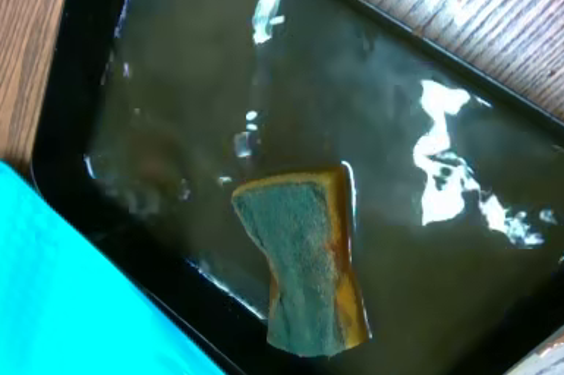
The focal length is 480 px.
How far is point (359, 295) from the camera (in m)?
0.251
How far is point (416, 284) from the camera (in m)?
0.240
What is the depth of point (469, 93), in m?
0.201
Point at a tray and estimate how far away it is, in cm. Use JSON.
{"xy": [221, 88], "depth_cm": 25.5}
